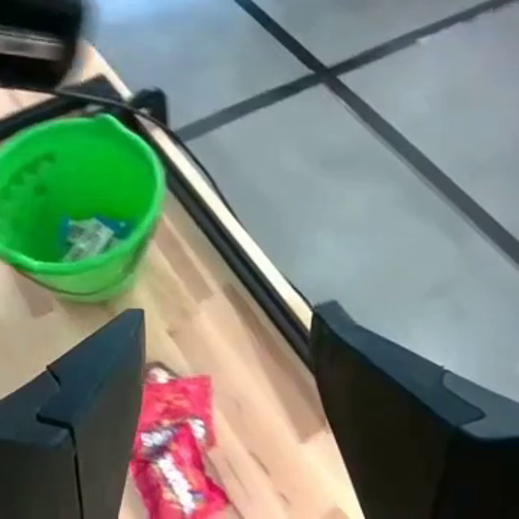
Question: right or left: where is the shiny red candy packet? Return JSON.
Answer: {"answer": "left"}

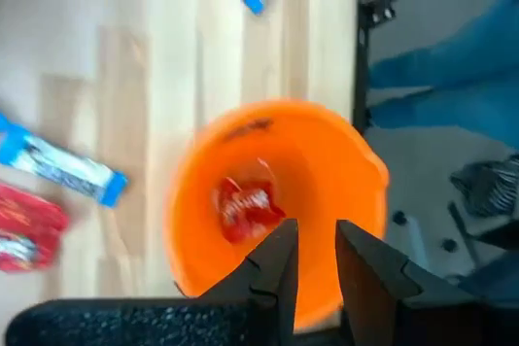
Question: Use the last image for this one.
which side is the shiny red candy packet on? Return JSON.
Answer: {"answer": "left"}

